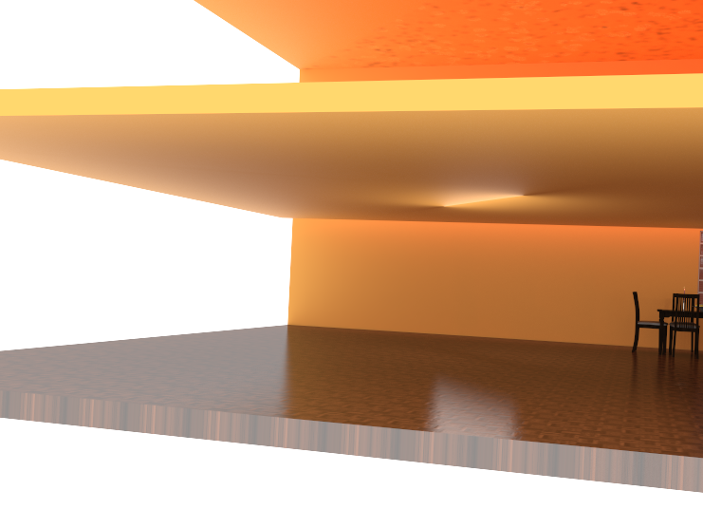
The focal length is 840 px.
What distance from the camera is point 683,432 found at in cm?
472

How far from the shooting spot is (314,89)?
15.5 feet

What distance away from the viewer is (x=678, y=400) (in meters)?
6.15

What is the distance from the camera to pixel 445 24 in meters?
11.0

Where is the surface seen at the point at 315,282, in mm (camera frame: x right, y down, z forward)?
(-581, 301, 13726)

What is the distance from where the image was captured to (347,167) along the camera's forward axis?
7002 millimetres

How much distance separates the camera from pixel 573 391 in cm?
642

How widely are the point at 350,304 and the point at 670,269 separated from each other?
194 inches

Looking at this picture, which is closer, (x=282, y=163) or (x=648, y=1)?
(x=282, y=163)

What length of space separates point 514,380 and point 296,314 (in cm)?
715

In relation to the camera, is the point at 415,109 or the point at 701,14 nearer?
the point at 415,109

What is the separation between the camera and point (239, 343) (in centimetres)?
973

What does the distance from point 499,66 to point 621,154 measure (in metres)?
7.64

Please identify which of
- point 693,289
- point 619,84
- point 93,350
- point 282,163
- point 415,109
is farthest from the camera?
point 693,289

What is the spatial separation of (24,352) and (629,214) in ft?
22.0

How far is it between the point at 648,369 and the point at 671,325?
2.41 m

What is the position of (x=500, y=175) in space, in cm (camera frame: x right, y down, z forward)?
(124, -74, 696)

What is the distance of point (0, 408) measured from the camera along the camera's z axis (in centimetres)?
536

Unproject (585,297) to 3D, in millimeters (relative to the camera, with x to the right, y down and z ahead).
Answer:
(3475, 500, 12298)

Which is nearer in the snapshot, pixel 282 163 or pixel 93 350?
pixel 282 163

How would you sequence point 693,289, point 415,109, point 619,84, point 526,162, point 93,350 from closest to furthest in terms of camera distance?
1. point 619,84
2. point 415,109
3. point 526,162
4. point 93,350
5. point 693,289

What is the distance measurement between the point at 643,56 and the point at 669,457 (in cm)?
921

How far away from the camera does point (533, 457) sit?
4.27 meters
